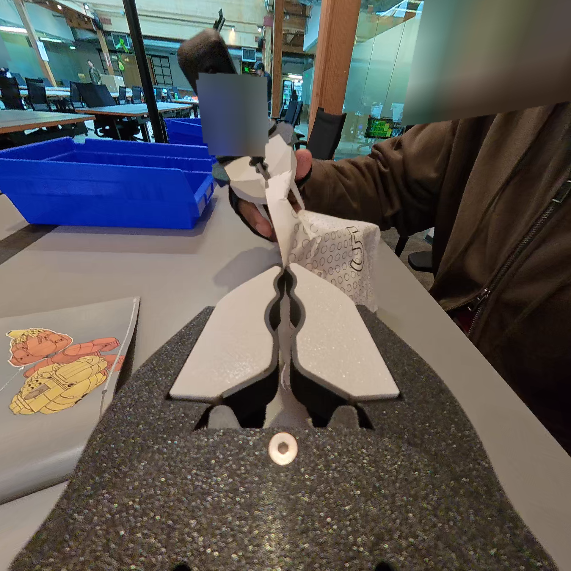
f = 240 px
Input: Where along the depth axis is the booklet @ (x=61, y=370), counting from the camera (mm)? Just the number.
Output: 185
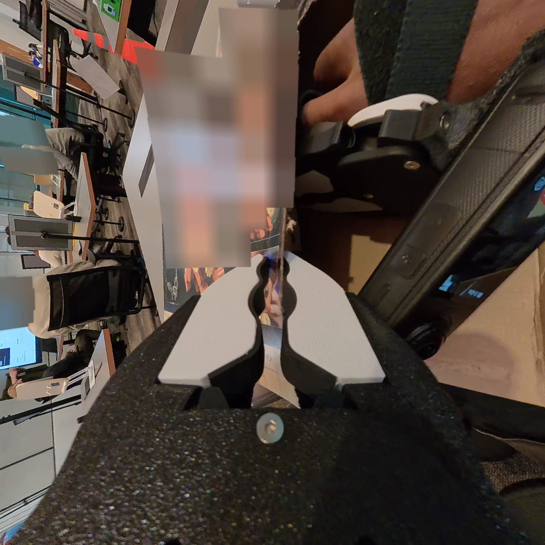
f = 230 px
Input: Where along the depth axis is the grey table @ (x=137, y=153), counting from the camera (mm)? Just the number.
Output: 622
